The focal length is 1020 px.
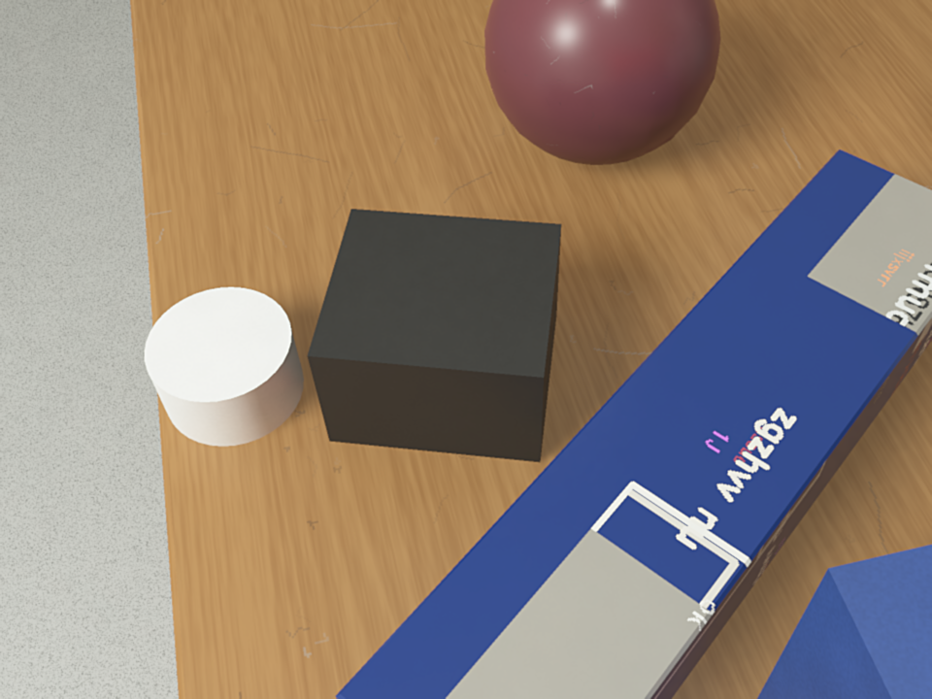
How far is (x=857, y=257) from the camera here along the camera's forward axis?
0.865ft

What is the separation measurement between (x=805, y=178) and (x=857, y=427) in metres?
0.114

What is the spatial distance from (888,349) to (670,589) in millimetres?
86

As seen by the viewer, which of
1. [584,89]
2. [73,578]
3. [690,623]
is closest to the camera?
[690,623]

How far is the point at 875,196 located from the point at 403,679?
0.594 feet

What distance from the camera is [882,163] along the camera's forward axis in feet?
1.098

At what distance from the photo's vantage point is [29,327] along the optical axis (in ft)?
3.877

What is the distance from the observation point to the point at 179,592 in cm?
24.9

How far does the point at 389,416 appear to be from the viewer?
261mm

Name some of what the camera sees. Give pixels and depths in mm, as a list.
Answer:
- cylinder (225, 366): 266 mm

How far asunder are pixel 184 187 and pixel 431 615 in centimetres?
19.2

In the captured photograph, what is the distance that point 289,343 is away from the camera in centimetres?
27.0

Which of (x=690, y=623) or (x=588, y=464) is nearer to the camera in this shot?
(x=690, y=623)

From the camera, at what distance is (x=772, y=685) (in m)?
0.204

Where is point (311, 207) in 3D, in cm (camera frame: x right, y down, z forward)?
(-5.1, -4.6, 33.2)

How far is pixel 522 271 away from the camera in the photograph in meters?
0.260

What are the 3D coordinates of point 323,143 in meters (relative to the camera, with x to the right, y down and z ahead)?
(-0.049, -0.071, 0.351)

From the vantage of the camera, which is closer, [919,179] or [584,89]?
[584,89]
